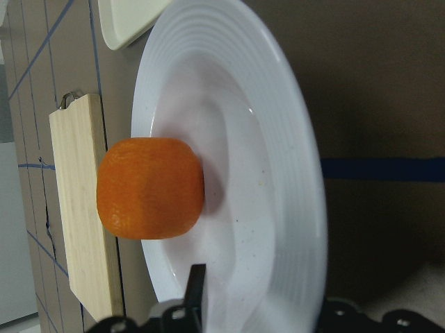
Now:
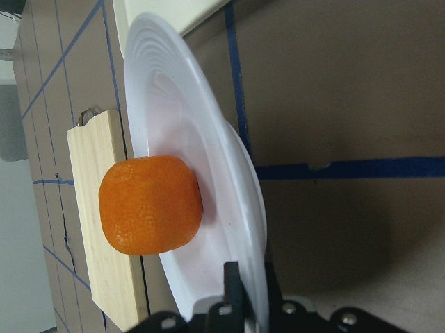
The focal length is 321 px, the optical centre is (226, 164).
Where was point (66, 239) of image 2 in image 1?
[48, 225]
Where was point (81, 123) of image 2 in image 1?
[63, 106]
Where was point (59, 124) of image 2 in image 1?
[43, 107]
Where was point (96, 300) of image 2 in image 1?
[74, 289]
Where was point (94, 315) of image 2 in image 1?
[72, 303]
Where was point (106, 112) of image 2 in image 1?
[87, 96]
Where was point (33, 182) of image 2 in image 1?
[19, 166]
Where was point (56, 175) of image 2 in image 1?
[40, 160]
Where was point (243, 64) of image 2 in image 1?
hidden
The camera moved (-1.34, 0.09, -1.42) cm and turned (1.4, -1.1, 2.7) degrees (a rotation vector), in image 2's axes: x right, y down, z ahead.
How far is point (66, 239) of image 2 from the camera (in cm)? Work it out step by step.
Same point in image 1: (48, 225)
Lens distortion: small
Corrected for the turn = (48, 225) rotated by (-1.4, 1.1, -2.7) degrees = (58, 241)
Shift in x = 58 - 66 = -8 px, too small to triangulate
Depth by eye ≈ 79.9 cm
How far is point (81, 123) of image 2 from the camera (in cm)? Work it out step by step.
Same point in image 1: (63, 106)
Lens distortion: small
Corrected for the turn = (63, 106) rotated by (-1.4, 1.1, -2.7) degrees = (69, 122)
Shift in x = 69 - 81 = -12 px
Pixels from centre = 69 - 226 = -157 px
Depth = (focal length × move right - pixels from centre × move ahead) / shift = (321 × (-1.34) - (-157) × (-1.42)) / (-12) = (-430.14 - 222.94) / (-12) = -653.08 / (-12) = 54.4 cm
